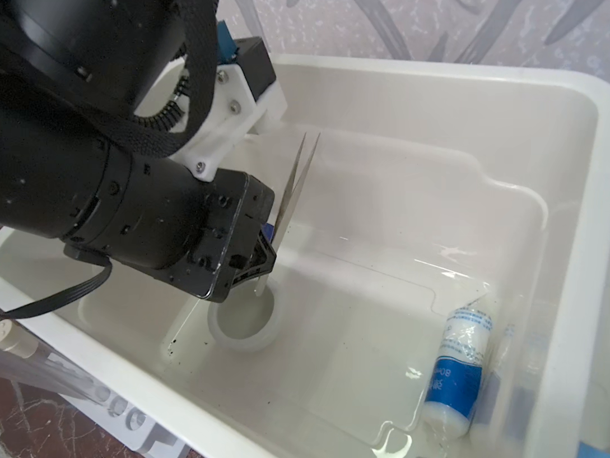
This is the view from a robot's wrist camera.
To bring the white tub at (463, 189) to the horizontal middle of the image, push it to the left.
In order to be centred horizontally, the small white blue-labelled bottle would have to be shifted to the left.
